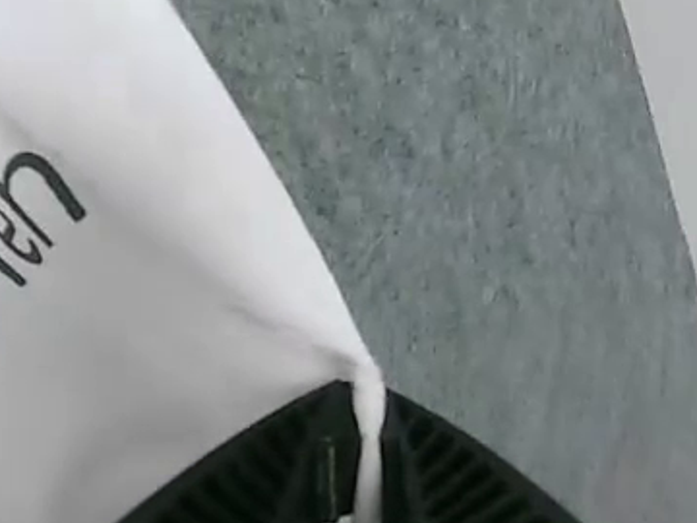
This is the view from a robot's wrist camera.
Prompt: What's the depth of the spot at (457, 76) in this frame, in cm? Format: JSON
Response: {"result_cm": 31.8}

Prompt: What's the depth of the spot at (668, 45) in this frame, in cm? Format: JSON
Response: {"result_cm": 43.2}

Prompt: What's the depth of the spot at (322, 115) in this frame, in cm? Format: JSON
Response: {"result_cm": 26.7}

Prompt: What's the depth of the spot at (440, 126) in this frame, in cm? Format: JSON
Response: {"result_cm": 31.2}

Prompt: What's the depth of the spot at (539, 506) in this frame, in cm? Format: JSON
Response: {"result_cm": 10.0}

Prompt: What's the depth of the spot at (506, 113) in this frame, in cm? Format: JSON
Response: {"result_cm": 34.3}

